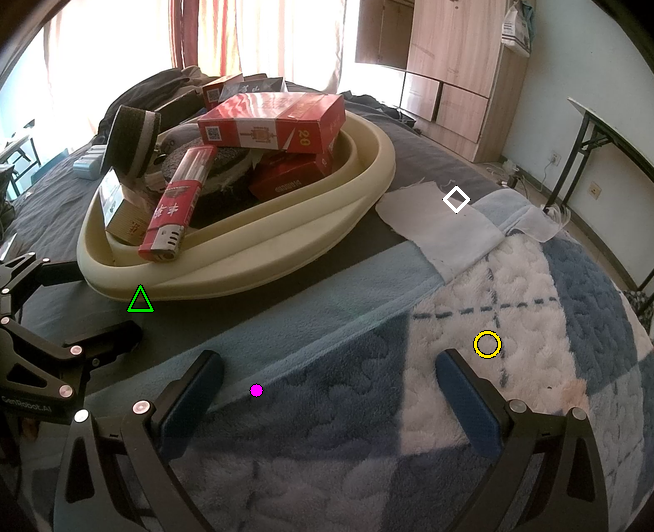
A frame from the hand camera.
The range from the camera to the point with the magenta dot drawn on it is 11cm.
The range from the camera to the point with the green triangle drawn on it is 11cm.
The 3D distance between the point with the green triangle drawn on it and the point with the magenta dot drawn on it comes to 8cm.
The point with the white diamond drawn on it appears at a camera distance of 22cm.
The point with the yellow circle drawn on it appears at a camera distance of 12cm.
